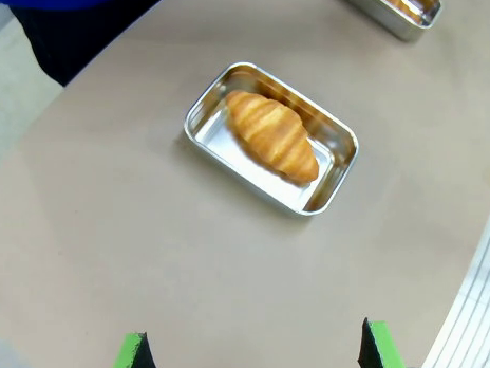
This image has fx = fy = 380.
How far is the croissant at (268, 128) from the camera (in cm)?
46.6
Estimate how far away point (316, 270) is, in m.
0.46
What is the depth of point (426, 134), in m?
0.53
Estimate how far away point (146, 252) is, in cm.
42.6
